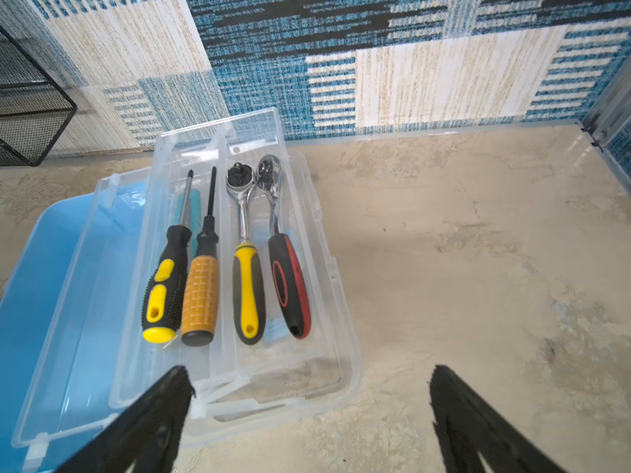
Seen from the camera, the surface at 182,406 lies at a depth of 3.6 inches.
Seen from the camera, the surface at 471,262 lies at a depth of 11.5 inches.
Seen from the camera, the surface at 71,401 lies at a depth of 10.5 inches.
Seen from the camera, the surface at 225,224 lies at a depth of 8.2 inches.
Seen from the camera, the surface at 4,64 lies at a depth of 14.8 inches.
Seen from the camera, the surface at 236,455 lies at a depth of 9.0 inches.
